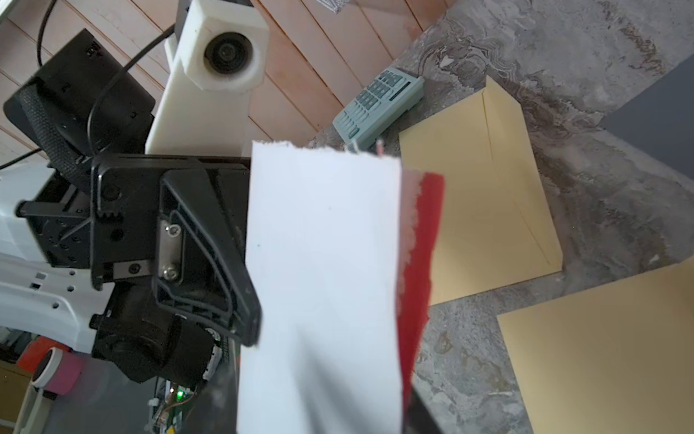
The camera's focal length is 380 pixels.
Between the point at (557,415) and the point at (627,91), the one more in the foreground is the point at (557,415).
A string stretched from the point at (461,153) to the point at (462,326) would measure 7 inches.
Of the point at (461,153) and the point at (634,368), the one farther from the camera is the point at (461,153).
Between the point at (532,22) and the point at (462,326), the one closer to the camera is the point at (462,326).
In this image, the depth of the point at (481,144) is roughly 15 inches.
